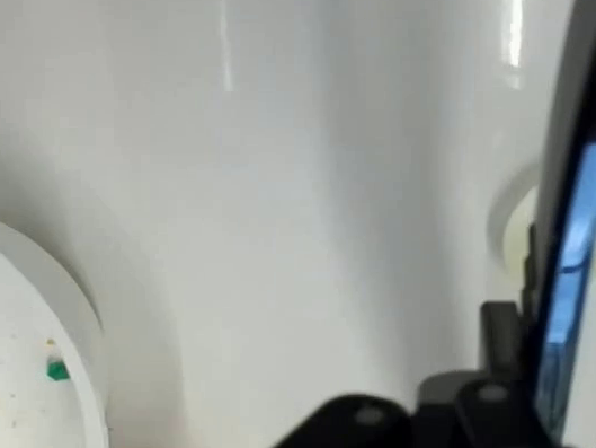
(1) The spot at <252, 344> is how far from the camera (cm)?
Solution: 31.3 centimetres
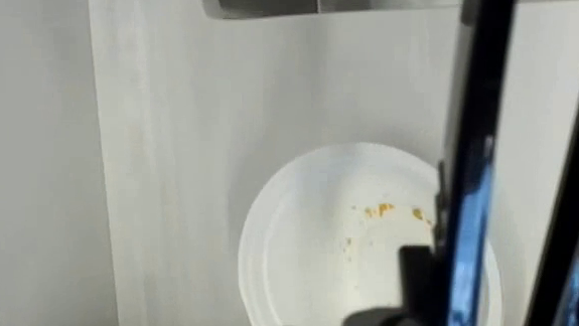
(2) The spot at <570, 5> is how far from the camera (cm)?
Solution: 37.5 centimetres
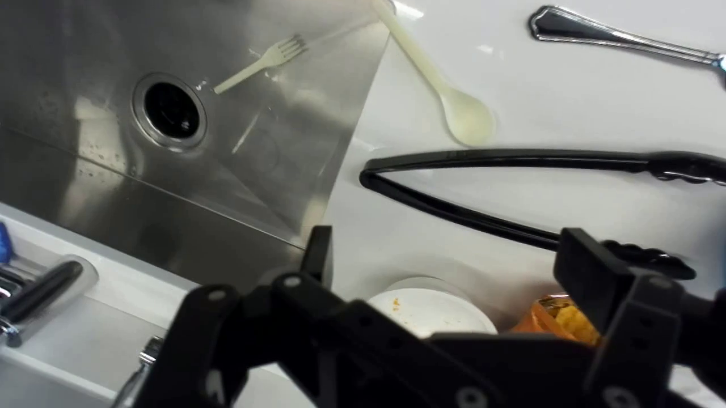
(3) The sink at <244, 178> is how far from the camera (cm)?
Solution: 65.8 centimetres
